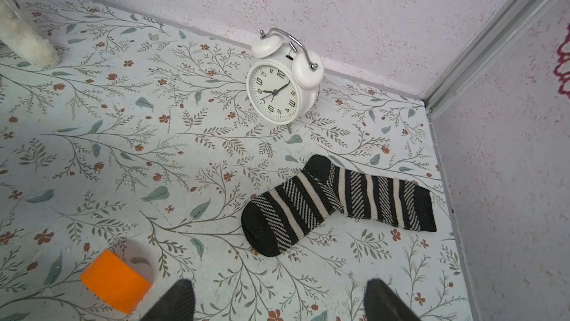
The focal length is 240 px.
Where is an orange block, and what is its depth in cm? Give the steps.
Location: (115, 285)
Edges: (91, 263), (139, 302)
Apparent size = sqrt((139 - 91)^2 + (302 - 263)^2) = 62 px
True size: about 6.1 cm
Distance from the camera = focal length * true size / apparent size = 240 * 6.1 / 62 = 23.6 cm
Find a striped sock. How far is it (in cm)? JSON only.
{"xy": [339, 199], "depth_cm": 36.9}
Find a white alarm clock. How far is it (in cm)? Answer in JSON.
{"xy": [282, 88], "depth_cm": 37.2}
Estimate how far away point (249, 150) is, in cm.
39.1
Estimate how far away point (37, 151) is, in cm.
32.4
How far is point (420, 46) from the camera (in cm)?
51.3
